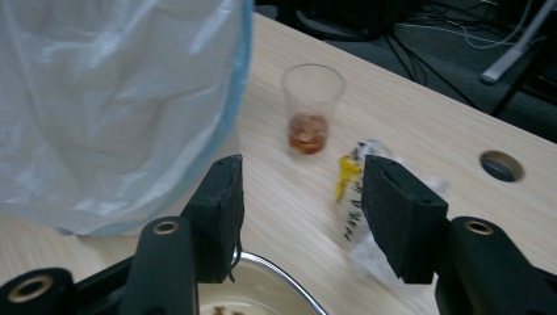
Query: Check: pixel (375, 143) nearer than 0.5 meters to camera?
Result: Yes.
Query: Can you tell if the little brown liquid near (309, 135) is more than 0.2 meters away from the camera?
Result: Yes.
Query: If you measured straight from the little brown liquid near (309, 135) to pixel (323, 265) with a ruler, what would you get in m? Digits only.
Result: 0.147
